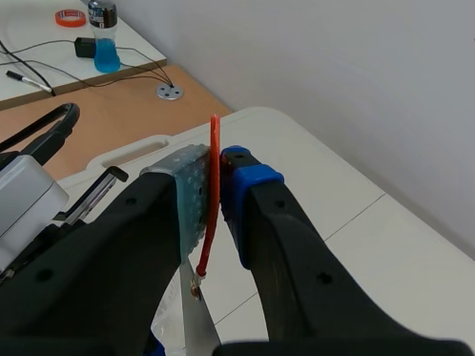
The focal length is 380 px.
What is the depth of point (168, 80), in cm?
105.8
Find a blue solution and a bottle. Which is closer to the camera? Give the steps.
Blue solution: pixel (106, 57), depth ≈ 101.6 cm
Bottle: pixel (101, 8), depth ≈ 90.7 cm
Compare the depths: 90.7 < 101.6
Answer: bottle
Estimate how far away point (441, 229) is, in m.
0.68
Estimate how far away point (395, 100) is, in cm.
65.1
